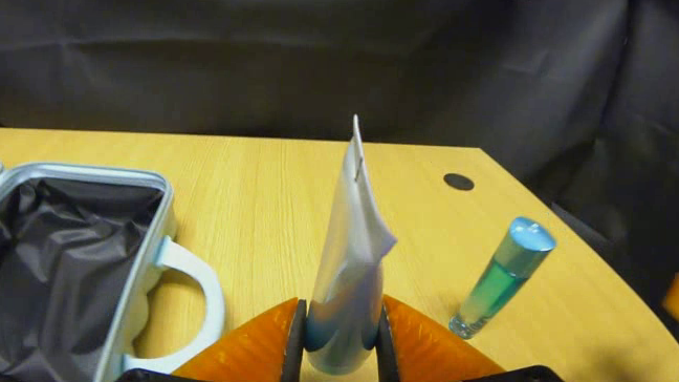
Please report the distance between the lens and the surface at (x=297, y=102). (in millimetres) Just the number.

538

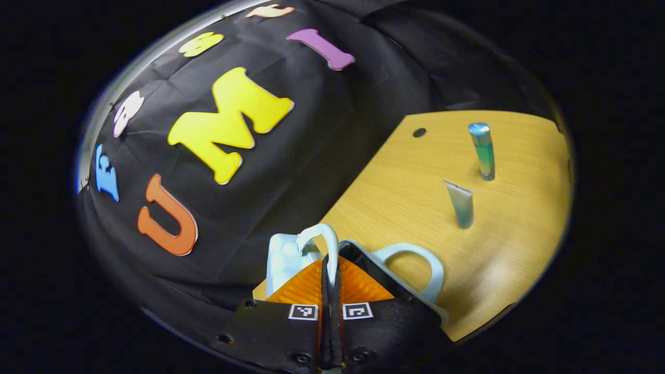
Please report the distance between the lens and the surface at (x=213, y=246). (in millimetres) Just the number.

462

